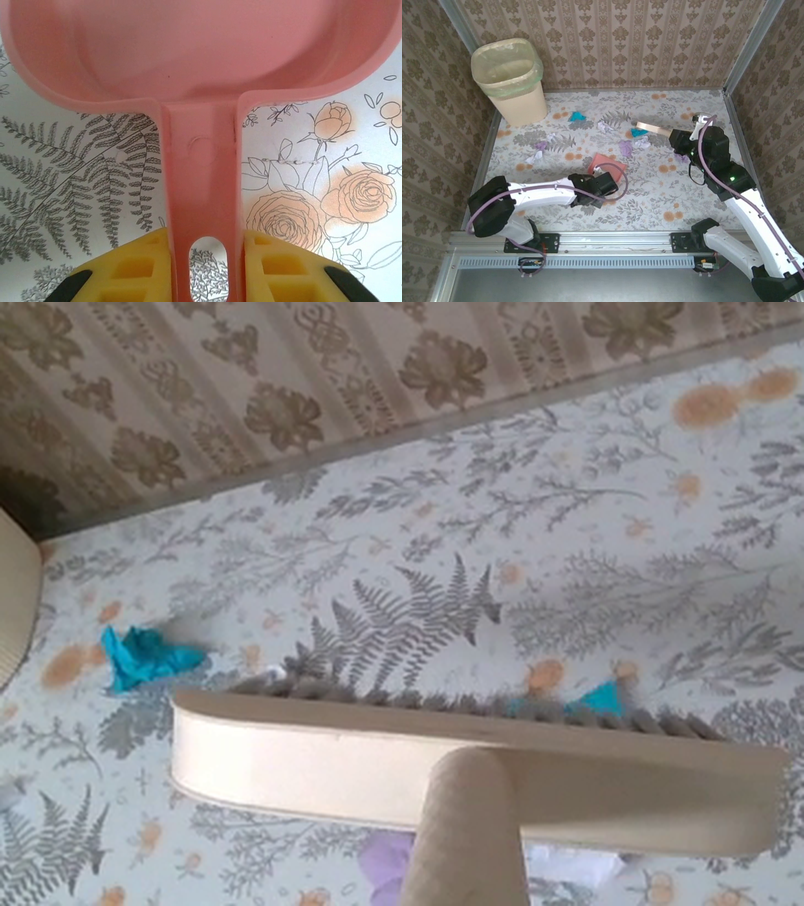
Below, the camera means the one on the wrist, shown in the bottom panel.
The camera's distance to the spot at (65,420) comes out to 74 centimeters.
The spot at (789,589) appears at a camera distance of 44 centimeters.
The actual distance between the spot at (646,653) and the spot at (732,831) is close to 26 centimeters.
A string stretched from the brush handle at (457,850) to the spot at (267,664) would measure 46 centimeters.
In camera coordinates, the spot at (186,598) has a depth of 65 centimeters.
Between the spot at (789,589) and the spot at (65,420), the distance is 59 centimeters.
The photo places the spot at (732,831) at a depth of 20 centimeters.
